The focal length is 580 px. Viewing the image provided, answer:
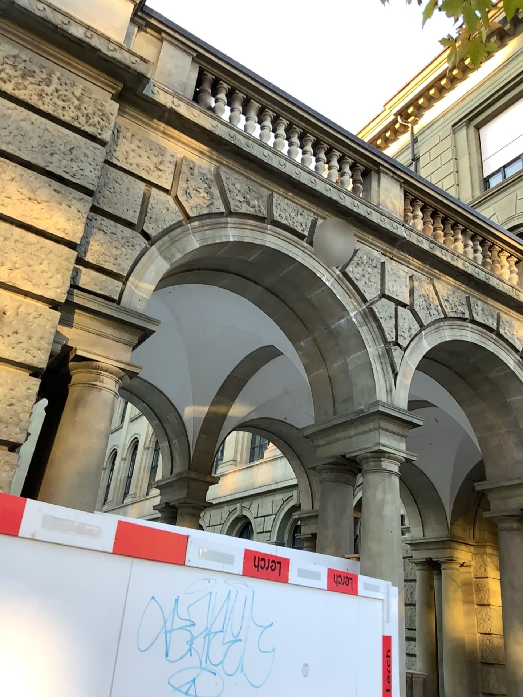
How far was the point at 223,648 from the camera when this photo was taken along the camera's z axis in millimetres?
3195

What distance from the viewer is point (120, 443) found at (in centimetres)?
429

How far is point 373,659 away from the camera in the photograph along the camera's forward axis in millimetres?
4598

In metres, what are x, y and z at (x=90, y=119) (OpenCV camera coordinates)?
(-1.39, -1.81, 4.73)

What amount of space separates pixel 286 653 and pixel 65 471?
1.88 meters

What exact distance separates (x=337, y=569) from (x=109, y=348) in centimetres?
236

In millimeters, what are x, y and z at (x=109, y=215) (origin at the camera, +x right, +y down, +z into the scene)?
(-1224, -1020, 4684)

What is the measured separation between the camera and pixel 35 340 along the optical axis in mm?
3896

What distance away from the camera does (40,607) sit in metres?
2.34

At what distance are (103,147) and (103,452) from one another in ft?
8.10

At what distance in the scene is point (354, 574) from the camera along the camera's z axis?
4484mm

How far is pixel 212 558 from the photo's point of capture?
10.5 ft

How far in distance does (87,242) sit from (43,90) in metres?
1.28

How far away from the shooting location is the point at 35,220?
4.13m

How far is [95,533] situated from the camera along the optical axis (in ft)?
8.49

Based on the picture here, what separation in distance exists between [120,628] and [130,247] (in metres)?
3.04

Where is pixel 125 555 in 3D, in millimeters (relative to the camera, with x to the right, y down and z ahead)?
(-638, 1011, 2736)
